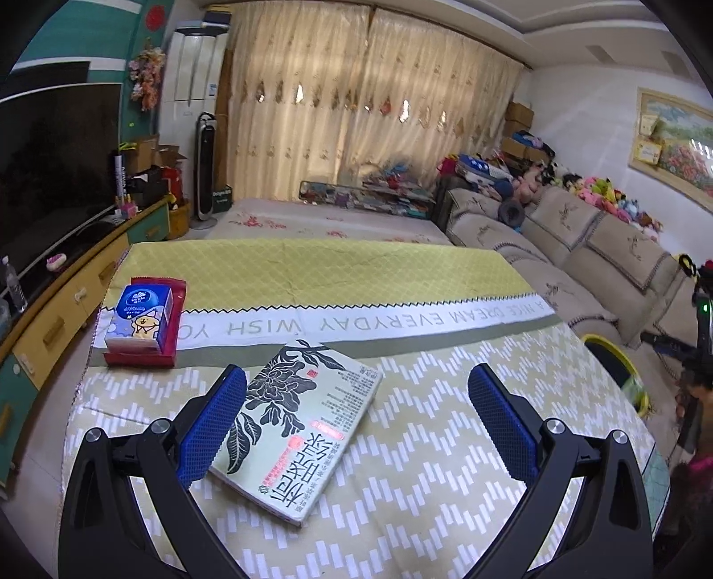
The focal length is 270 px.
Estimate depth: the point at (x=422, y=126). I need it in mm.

~2387 millimeters

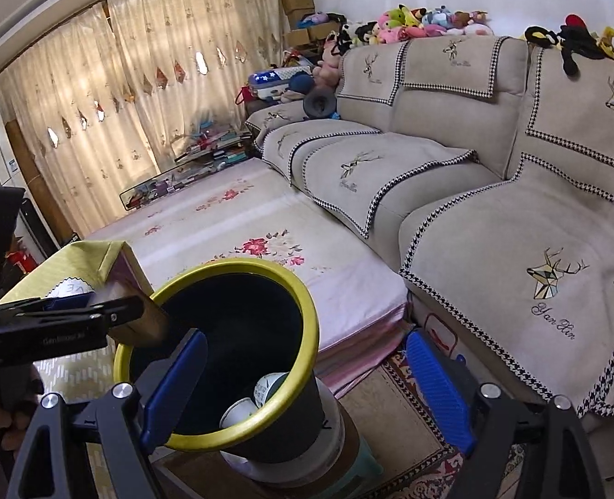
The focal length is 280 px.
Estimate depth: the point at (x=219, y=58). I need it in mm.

~2168 millimeters

